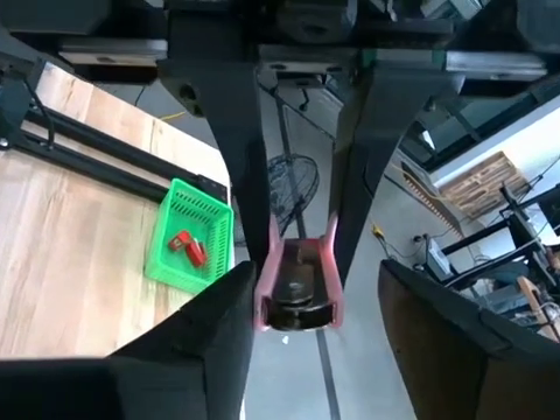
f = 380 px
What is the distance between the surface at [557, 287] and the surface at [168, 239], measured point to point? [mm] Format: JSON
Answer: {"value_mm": 2794}
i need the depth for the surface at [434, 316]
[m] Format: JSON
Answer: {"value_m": 0.073}
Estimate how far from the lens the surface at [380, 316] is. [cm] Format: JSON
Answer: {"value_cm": 262.0}
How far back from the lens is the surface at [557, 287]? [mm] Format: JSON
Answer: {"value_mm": 2451}
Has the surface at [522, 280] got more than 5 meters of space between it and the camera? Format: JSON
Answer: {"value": false}
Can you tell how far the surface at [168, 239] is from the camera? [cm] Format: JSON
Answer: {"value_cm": 56.0}
